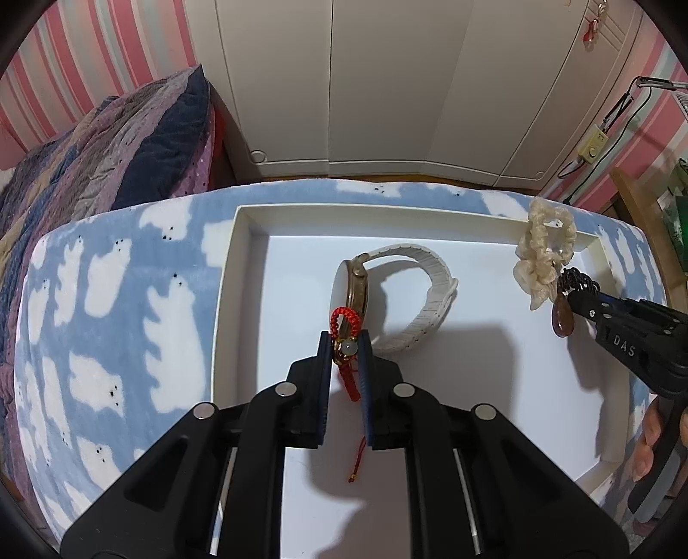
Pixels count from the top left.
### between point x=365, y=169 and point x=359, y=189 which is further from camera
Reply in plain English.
point x=365, y=169

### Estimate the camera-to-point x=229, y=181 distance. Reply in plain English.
It's 942 mm away.

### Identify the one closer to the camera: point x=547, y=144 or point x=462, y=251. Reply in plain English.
That's point x=462, y=251.

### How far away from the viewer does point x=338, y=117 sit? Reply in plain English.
Depth: 806 mm.

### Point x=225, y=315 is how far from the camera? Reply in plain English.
Its depth is about 131 mm.

